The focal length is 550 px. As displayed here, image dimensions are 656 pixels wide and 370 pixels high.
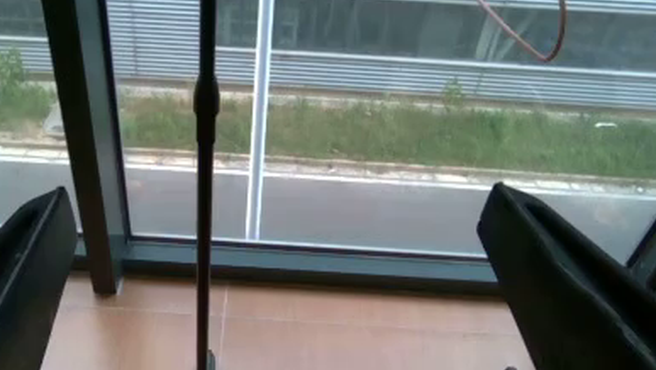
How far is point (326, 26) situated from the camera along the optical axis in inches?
44.47

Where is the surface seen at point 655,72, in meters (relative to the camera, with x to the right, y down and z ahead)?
(0.646, -0.222, 1.240)

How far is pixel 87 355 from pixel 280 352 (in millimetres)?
382

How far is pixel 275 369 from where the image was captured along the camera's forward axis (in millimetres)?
1046

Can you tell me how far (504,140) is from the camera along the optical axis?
4.320ft

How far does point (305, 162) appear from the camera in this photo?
1.293 m

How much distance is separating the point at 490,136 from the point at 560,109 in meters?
0.147

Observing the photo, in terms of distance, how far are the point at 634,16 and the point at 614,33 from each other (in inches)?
1.64

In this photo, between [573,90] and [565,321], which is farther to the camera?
[573,90]

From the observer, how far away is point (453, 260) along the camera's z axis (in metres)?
1.381

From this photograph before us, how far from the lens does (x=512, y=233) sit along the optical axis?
0.613 feet

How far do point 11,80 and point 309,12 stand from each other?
2.112 feet

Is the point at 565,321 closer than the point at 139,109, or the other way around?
the point at 565,321

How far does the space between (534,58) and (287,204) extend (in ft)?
1.985

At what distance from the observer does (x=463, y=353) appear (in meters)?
1.141

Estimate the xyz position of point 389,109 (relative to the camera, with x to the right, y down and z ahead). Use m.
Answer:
(0.124, -0.161, 1.245)

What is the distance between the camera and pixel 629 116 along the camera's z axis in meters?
1.296

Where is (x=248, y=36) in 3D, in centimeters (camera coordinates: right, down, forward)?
(-16.6, -29.8, 112.7)

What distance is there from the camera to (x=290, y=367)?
3.467 ft

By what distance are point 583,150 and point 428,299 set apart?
19.06 inches
